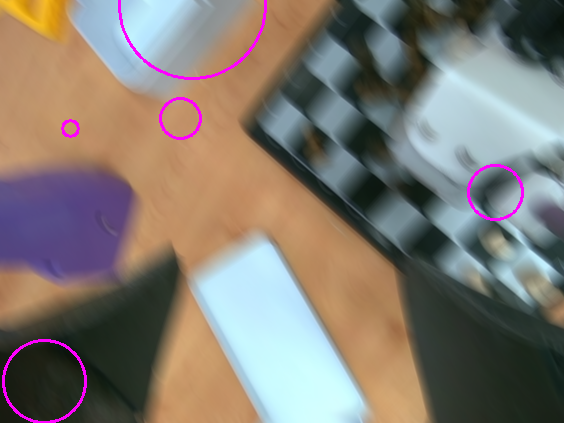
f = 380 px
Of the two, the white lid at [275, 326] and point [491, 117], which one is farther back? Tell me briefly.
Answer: The white lid at [275, 326] is the more distant one.
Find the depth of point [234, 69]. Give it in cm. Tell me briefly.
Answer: Estimated at 37.1 cm.
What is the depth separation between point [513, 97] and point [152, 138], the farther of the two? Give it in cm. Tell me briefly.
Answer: Something like 26.9 cm.
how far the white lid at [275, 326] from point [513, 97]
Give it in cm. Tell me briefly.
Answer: Around 28.7 cm.
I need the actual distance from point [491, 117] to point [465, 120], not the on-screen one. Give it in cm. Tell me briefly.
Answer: 0.9 cm or so.
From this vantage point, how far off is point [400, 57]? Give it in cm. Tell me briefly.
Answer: 30.2 cm or so.
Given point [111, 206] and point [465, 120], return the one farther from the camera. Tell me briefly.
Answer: The farther one is point [111, 206].
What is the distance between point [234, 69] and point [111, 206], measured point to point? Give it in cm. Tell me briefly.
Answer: Around 18.3 cm, point to point.
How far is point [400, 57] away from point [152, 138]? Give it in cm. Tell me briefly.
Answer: About 25.7 cm.
